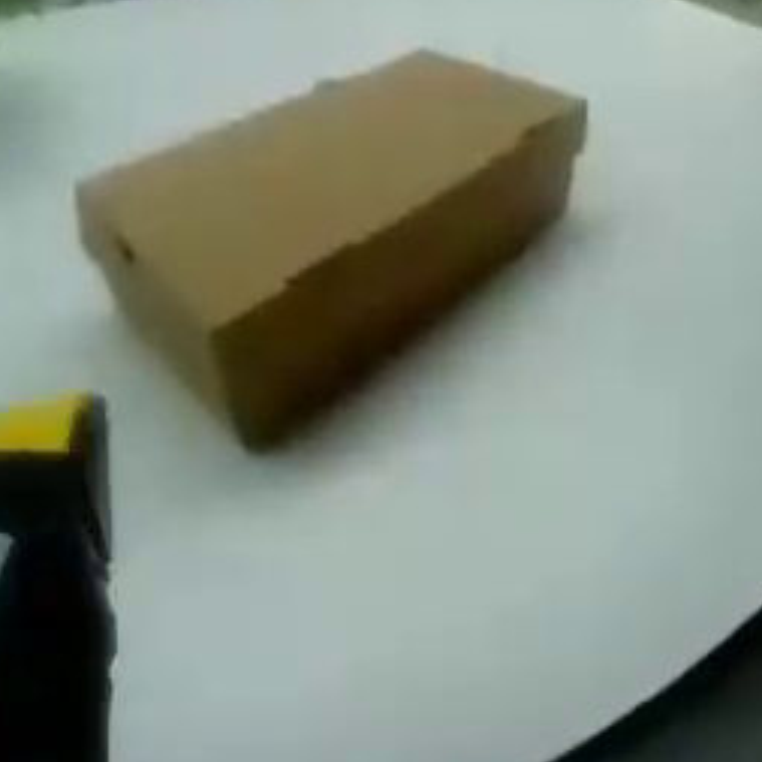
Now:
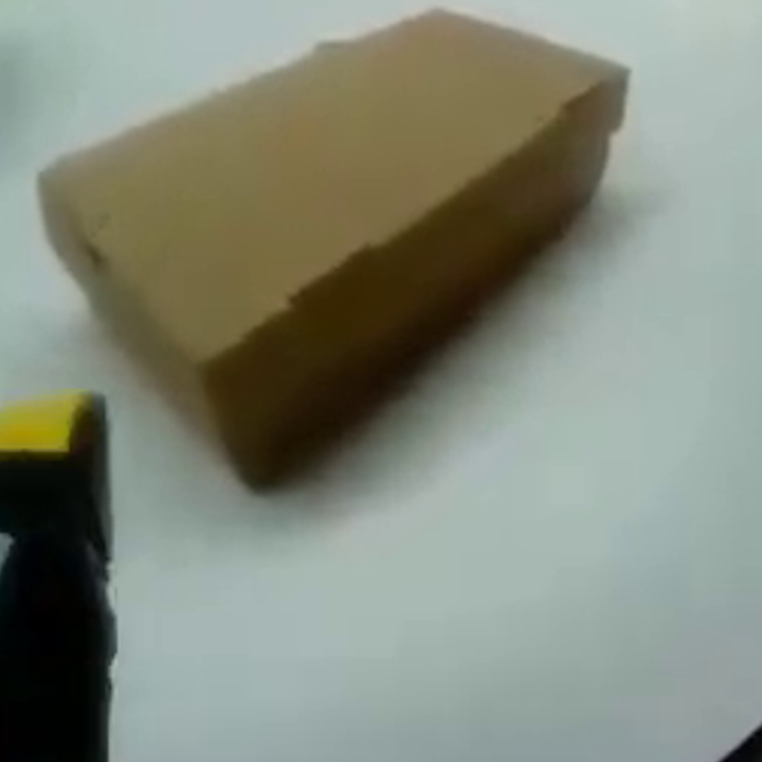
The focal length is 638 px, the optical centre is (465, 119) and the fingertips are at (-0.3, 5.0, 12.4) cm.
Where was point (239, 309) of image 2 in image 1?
[244, 288]
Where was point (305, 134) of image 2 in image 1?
[303, 155]
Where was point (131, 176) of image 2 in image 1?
[151, 190]
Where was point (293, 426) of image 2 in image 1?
[288, 397]
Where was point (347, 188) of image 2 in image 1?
[338, 197]
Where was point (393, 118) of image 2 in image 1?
[378, 143]
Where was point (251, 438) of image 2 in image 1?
[252, 405]
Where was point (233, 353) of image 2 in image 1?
[239, 323]
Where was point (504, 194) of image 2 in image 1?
[476, 205]
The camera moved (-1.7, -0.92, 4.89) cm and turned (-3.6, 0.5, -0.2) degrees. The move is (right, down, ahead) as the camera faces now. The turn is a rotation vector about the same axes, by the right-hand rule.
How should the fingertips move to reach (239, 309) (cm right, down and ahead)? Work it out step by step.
In image 1: (244, 288)
Lens distortion: large, but it has little effect on this depth
Corrected for the turn = (244, 288) rotated by (3.6, -0.5, 0.2) degrees = (240, 245)
Shift in y = 245 - 309 = -64 px
Pixels from centre = 245 - 119 = 126 px
Depth = (focal length * move down - pixels from centre * move ahead) / shift = (638 * (-0.92) - 126 * 4.89) / (-64) = (-586.96 - 616.14) / (-64) = -1203.1 / (-64) = 18.8 cm
Right of the camera ≈ -7.2 cm
Down from the camera ≈ 6.1 cm
Offset = (right, down, depth) - fingertips = (-7.2, 6.1, 18.8) - (-0.3, 5.0, 12.4) = (-6.9, 1.1, 6.4) cm
Would the fingertips close on that exact spot? no
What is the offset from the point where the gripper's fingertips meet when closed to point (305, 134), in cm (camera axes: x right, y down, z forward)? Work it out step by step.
In image 1: (303, 155)
Lens distortion: too large to triangulate
Estimated depth ≈ 29.6 cm
Right of the camera ≈ -7.6 cm
Down from the camera ≈ 0.7 cm
Offset = (right, down, depth) - fingertips = (-7.6, 0.7, 29.6) - (-0.3, 5.0, 12.4) = (-7.3, -4.3, 17.2) cm
Would the fingertips close on that exact spot? no
